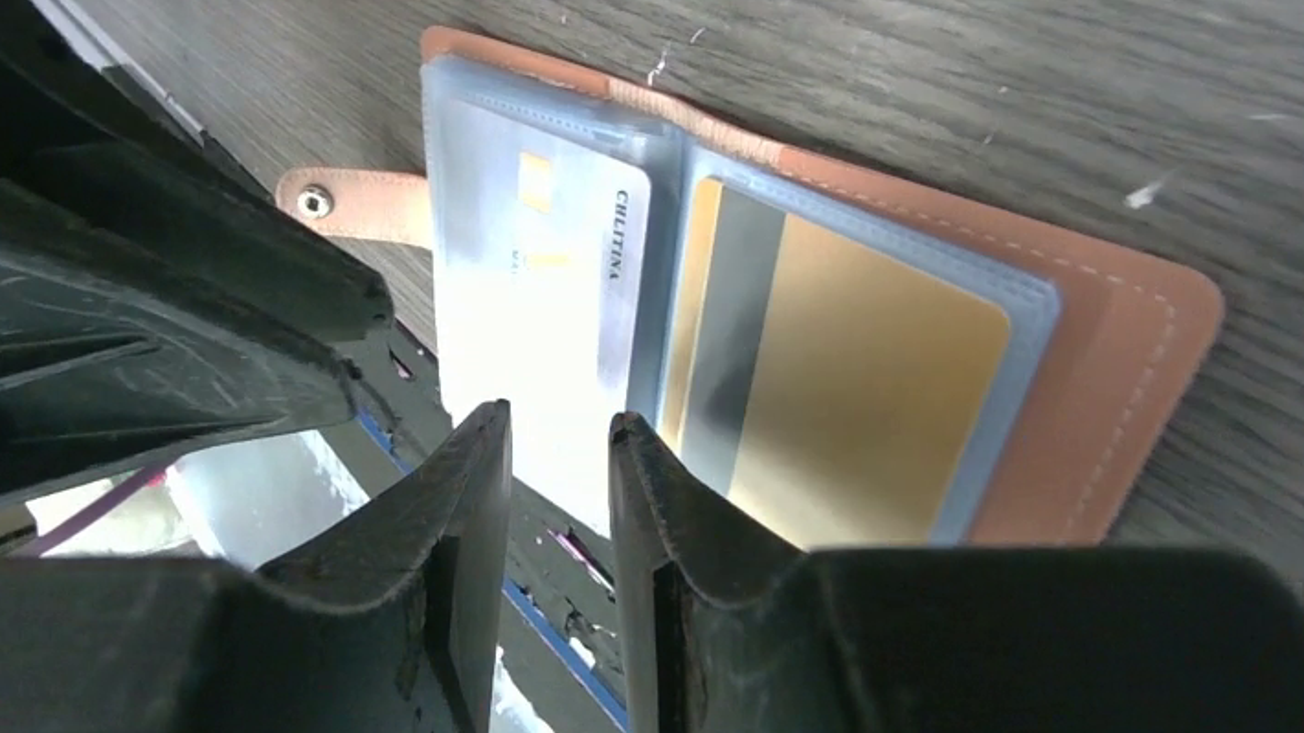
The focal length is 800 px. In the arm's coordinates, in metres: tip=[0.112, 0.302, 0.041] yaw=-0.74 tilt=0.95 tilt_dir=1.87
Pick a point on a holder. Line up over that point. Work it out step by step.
Holder: pixel (1126, 412)
Going straight down, the gripper lands at: (665, 375)
Gap right in the picture: about 0.080 m
Gap up in the picture: about 0.030 m (measured parallel to the ground, though from here the point appears below the landing spot)
Picture right, in the arm's axes = (cos(yaw), sin(yaw)) = (cos(-0.74), sin(-0.74)) = (0.738, -0.674)
Picture up, in the arm's axes = (-sin(yaw), cos(yaw)) = (0.674, 0.738)
Move = gap right * picture right + gap up * picture up = 0.080 * (0.738, -0.674) + 0.030 * (0.674, 0.738) = (0.079, -0.032) m
Target = tip + move = (0.112, 0.302) + (0.079, -0.032) = (0.191, 0.270) m
Distance to move = sqrt(0.079^2 + (-0.032)^2) = 0.085 m
Lined up already (within 0.02 m)? 0.085 >= 0.02, so no
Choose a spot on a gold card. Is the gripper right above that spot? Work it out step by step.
Gold card: pixel (851, 412)
Going straight down, the gripper lands at: (665, 375)
Gap right in the picture: about 0.048 m
Gap up in the picture: about 0.018 m (measured parallel to the ground, though from here the point appears below the landing spot)
Picture right, in the arm's axes = (cos(yaw), sin(yaw)) = (cos(-0.74), sin(-0.74)) = (0.738, -0.674)
Picture up, in the arm's axes = (-sin(yaw), cos(yaw)) = (0.674, 0.738)
Move = gap right * picture right + gap up * picture up = 0.048 * (0.738, -0.674) + 0.018 * (0.674, 0.738) = (0.048, -0.019) m
Target = tip + move = (0.112, 0.302) + (0.048, -0.019) = (0.160, 0.283) m
Distance to move = sqrt(0.048^2 + (-0.019)^2) = 0.052 m
Lined up (within 0.02 m)? 0.052 >= 0.02, so no
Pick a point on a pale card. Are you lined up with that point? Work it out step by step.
Pale card: pixel (531, 318)
Going straight down, the gripper lands at: (665, 375)
Gap right in the picture: about -0.024 m
Gap up in the picture: about 0.009 m
Picture right, in the arm's axes = (cos(yaw), sin(yaw)) = (cos(-0.74), sin(-0.74)) = (0.738, -0.674)
Picture up, in the arm's axes = (-sin(yaw), cos(yaw)) = (0.674, 0.738)
Move = gap right * picture right + gap up * picture up = -0.024 * (0.738, -0.674) + 0.009 * (0.674, 0.738) = (-0.012, 0.023) m
Target = tip + move = (0.112, 0.302) + (-0.012, 0.023) = (0.100, 0.325) m
Distance to move = sqrt((-0.012)^2 + 0.023^2) = 0.026 m
Lined up (within 0.02 m)? 0.026 >= 0.02, so no
